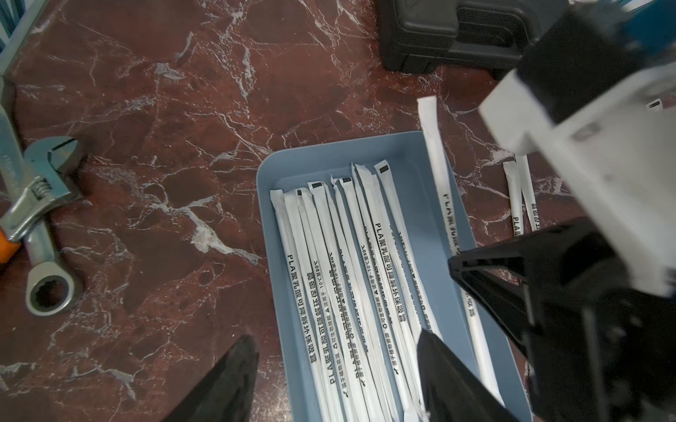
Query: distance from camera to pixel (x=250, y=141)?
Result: ~25.6 cm
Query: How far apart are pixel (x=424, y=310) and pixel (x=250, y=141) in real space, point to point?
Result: ~24.1 cm
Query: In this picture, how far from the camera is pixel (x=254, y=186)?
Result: ~24.5 cm
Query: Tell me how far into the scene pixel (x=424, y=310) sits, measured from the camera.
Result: ~22.9 cm
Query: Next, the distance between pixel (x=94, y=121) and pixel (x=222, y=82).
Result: ~12.8 cm
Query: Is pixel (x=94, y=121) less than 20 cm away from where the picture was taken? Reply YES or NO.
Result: NO
